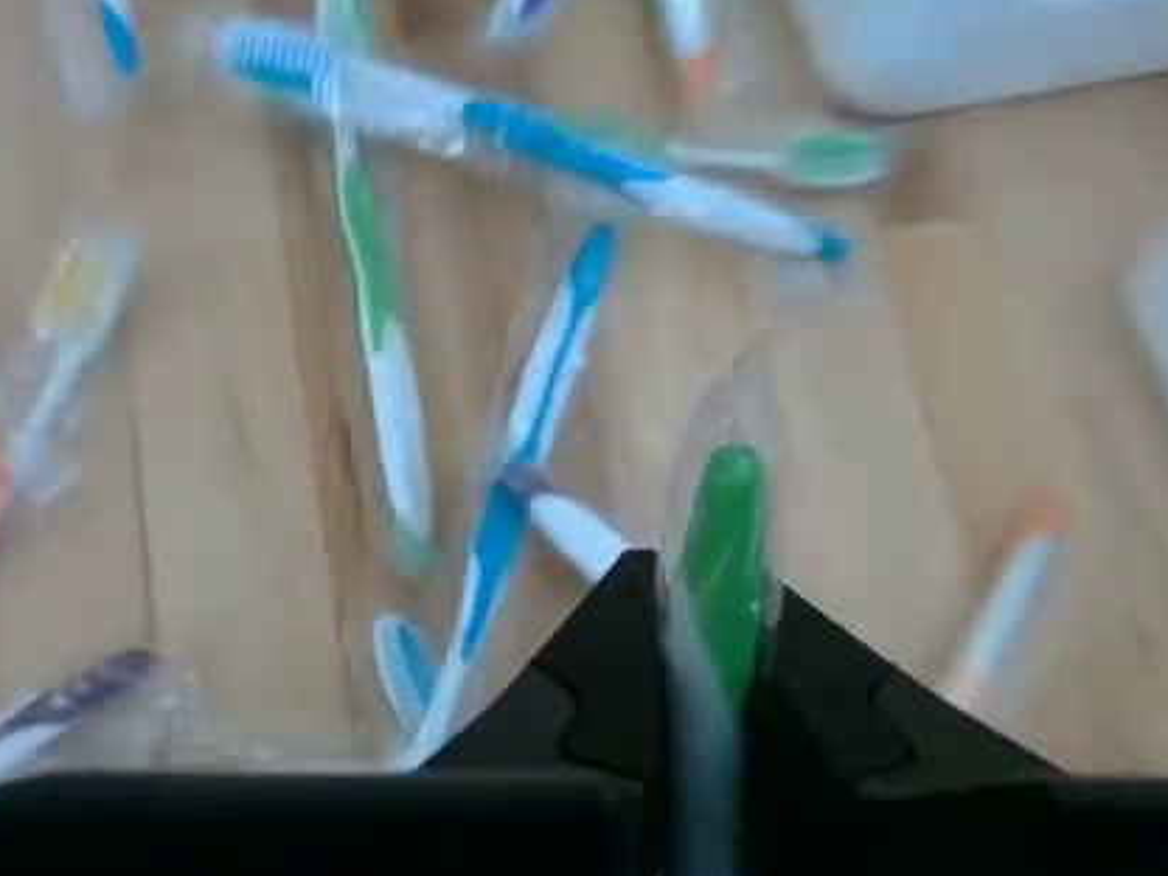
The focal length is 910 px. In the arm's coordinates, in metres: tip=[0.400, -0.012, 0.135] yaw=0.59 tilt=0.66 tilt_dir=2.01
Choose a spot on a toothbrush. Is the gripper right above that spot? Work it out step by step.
Toothbrush: at (346, 21)
Where the gripper would land: (578, 655)
Gap right in the image ≈ -0.072 m
Gap up in the image ≈ 0.178 m
Image right, in the arm's axes = (cos(yaw), sin(yaw)) = (cos(0.59), sin(0.59)) = (0.831, 0.556)
Image up, in the arm's axes = (-sin(yaw), cos(yaw)) = (-0.556, 0.831)
Move = gap right * image right + gap up * image up = -0.072 * (0.831, 0.556) + 0.178 * (-0.556, 0.831) = (-0.159, 0.108) m
Target = tip + move = (0.400, -0.012) + (-0.159, 0.108) = (0.241, 0.096) m
Distance to move = sqrt((-0.159)^2 + 0.108^2) = 0.192 m
Lined up (within 0.02 m)? 0.192 >= 0.02, so no
